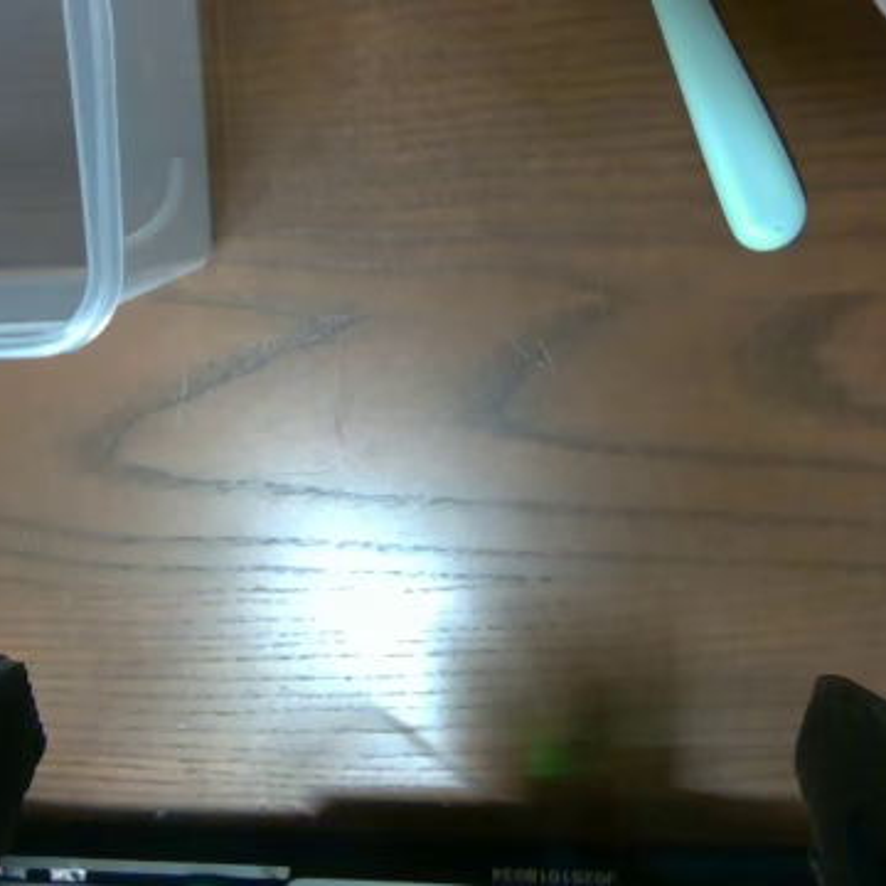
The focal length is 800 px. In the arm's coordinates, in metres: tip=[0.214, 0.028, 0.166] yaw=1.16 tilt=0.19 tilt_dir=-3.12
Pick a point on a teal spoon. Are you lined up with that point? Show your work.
Teal spoon: pixel (749, 168)
Going straight down, the gripper lands at: (453, 411)
Error right in the picture ~ 0.086 m
Error up in the picture ~ 0.077 m
Picture right, in the arm's axes = (cos(yaw), sin(yaw)) = (cos(1.16), sin(1.16)) = (0.399, 0.917)
Picture up, in the arm's axes = (-sin(yaw), cos(yaw)) = (-0.917, 0.399)
Move = error right * picture right + error up * picture up = 0.086 * (0.399, 0.917) + 0.077 * (-0.917, 0.399) = (-0.036, 0.110) m
Target = tip + move = (0.214, 0.028) + (-0.036, 0.110) = (0.178, 0.138) m
Distance to move = sqrt((-0.036)**2 + 0.110**2) = 0.116 m
Lined up (within 0.02 m)? 0.116 >= 0.02, so no
